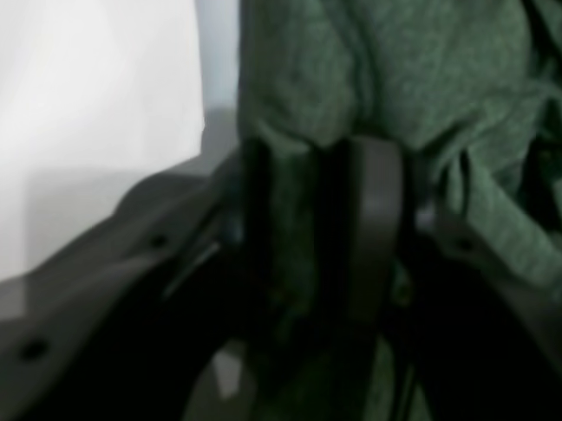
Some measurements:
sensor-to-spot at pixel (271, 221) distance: 0.103 m
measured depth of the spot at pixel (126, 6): 0.103 m
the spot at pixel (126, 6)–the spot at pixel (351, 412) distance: 0.100 m
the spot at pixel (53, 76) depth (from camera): 0.099 m
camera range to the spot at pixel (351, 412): 0.102 m
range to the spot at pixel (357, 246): 0.091 m
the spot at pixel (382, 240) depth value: 0.090 m
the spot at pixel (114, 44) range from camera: 0.104 m
